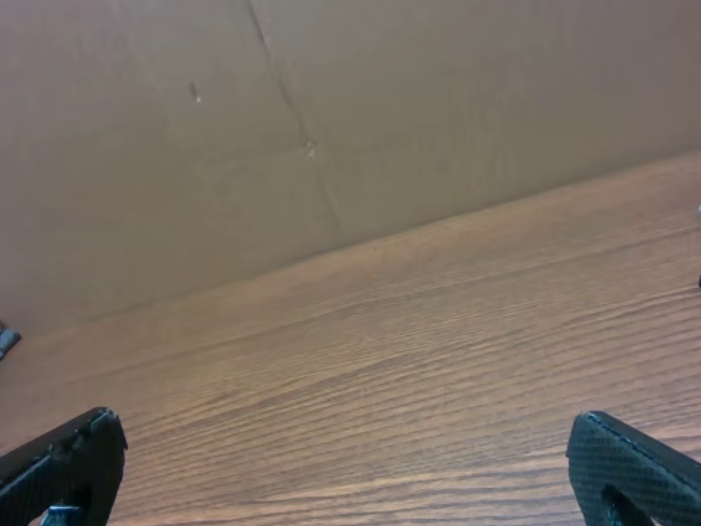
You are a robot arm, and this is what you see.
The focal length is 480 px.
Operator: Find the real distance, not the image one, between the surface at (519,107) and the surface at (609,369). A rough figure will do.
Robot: Approx. 35 cm.
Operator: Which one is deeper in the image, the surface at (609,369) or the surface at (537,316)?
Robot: The surface at (537,316).
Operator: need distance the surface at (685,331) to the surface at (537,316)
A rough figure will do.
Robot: Approx. 10 cm.
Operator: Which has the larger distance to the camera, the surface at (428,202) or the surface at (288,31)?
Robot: The surface at (428,202).
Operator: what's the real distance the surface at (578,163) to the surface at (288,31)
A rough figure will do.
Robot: Approx. 38 cm.
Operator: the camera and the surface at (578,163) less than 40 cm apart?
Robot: Nope.
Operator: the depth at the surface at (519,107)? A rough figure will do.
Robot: Approx. 56 cm.
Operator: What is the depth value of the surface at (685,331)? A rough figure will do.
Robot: Approx. 33 cm.
